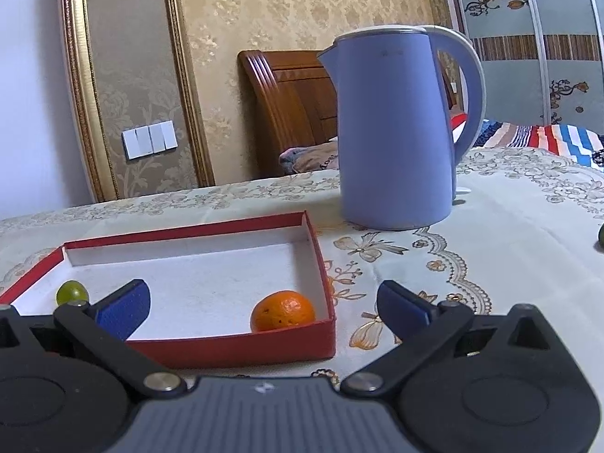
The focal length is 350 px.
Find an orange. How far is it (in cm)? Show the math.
Position in the image: (282, 309)
Edges: (251, 315), (311, 303)
Apparent size = sqrt((311 - 251)**2 + (315 - 303)**2) = 61 px
Real size ~ 4.1 cm
Distance from the camera = focal length * real size / apparent size = 350 * 4.1 / 61 = 23.5 cm
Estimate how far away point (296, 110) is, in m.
1.34
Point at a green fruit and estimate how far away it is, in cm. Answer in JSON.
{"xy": [70, 290], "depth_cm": 29.3}
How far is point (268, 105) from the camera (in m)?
1.26
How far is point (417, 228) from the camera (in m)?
0.38
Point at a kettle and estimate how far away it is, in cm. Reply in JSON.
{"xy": [397, 152], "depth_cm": 36.6}
